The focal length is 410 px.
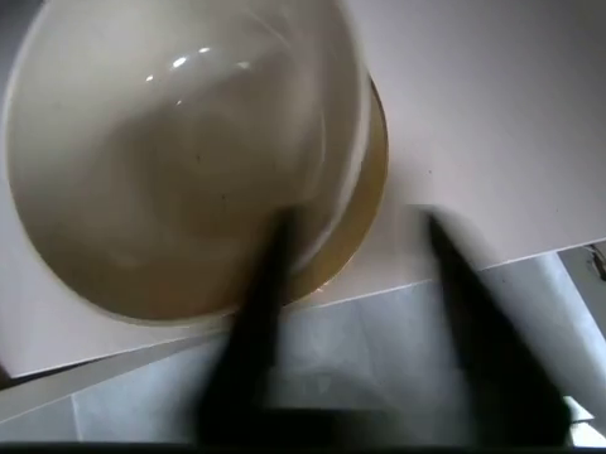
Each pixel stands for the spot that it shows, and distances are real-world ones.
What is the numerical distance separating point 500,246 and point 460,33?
100 millimetres

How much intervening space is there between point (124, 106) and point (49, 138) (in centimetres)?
2.9

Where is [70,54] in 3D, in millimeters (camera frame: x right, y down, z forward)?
(-82, -61, 152)

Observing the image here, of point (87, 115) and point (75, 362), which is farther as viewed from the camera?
point (75, 362)

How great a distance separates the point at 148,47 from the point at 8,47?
0.702 ft

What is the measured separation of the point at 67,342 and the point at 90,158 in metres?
0.143

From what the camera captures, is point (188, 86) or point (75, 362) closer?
point (188, 86)

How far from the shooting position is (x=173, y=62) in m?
0.165

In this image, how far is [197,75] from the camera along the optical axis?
168 millimetres

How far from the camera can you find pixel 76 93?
0.158 m

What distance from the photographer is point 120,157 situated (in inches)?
6.70

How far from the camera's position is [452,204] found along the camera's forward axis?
176 mm

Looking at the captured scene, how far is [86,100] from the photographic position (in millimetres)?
161

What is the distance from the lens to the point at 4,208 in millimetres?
289

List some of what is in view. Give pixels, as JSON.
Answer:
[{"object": "plate", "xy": [373, 151]}, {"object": "bowl", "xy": [167, 164]}]

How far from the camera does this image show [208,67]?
167 mm

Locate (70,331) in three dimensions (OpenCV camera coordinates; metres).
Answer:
(-0.138, 0.062, 0.256)

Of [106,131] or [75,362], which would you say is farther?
[75,362]
